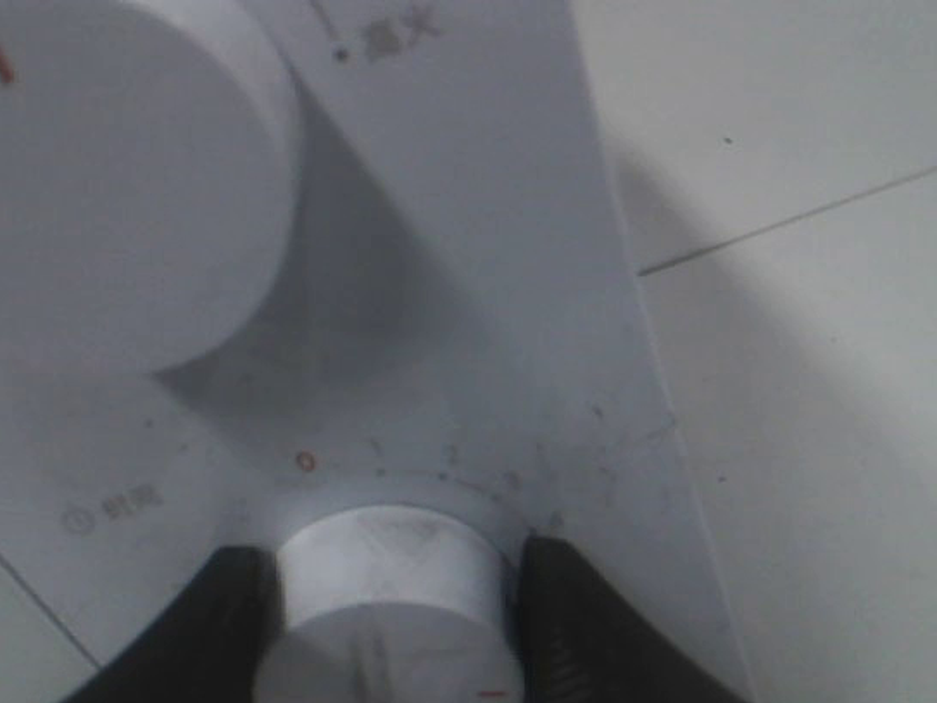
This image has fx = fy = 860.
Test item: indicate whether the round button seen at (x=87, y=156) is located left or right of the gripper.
Left.
